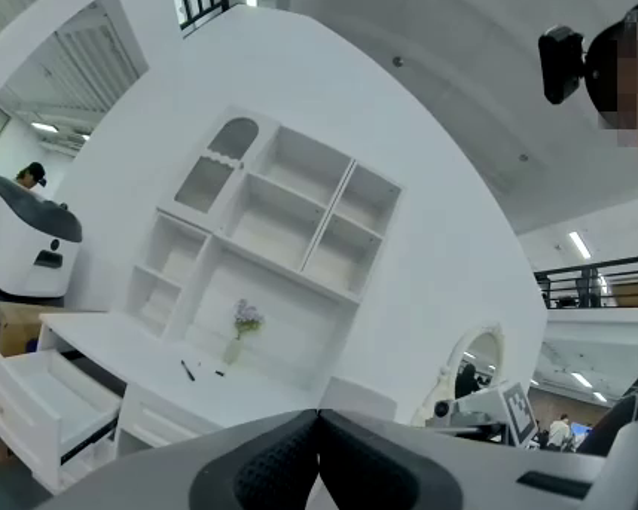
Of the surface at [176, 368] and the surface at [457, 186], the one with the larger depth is the surface at [457, 186].
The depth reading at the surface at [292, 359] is 1.067 m.
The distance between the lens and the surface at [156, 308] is 1.003 m.
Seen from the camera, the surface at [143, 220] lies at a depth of 1.120 m.
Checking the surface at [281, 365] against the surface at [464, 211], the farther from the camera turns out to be the surface at [464, 211].
